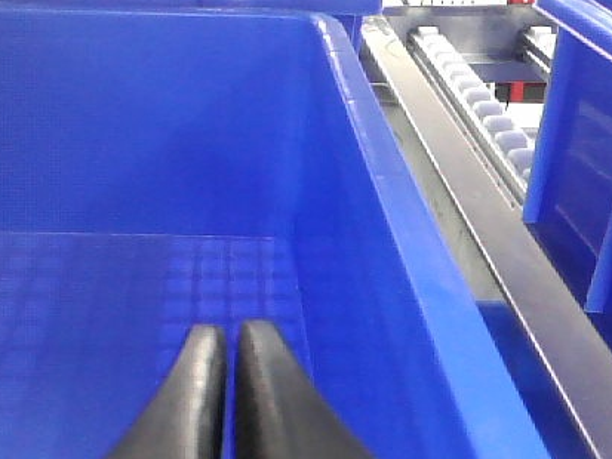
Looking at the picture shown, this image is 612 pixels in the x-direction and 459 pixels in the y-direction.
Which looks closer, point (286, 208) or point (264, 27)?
point (264, 27)

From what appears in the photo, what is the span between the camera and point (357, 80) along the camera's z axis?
0.345 m

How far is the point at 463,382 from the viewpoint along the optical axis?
0.172m

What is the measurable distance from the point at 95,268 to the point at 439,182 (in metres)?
0.263

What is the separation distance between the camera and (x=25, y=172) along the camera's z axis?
458 millimetres

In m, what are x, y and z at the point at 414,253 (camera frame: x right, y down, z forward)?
(0.031, 0.007, 0.217)

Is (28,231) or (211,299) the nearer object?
(211,299)

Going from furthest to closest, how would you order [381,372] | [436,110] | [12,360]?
[436,110] > [12,360] > [381,372]

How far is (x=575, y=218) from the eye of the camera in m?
0.485

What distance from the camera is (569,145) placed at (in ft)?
1.589

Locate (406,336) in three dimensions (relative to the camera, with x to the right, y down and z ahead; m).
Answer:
(0.027, 0.029, 0.206)

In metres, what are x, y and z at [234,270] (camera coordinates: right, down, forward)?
(-0.045, 0.026, 0.464)

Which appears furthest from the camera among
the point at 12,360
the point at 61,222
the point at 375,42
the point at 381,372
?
the point at 375,42

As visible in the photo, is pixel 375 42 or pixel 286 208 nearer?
pixel 286 208

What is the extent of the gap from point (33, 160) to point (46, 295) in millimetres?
90

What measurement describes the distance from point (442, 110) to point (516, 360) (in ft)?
1.014

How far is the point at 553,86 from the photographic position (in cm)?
49.2

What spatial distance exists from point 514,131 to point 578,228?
23.6 cm

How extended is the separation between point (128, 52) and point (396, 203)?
248mm

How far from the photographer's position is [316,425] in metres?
0.088

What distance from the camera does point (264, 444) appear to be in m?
0.086

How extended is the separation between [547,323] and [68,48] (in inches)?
12.20

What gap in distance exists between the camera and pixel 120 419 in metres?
0.351
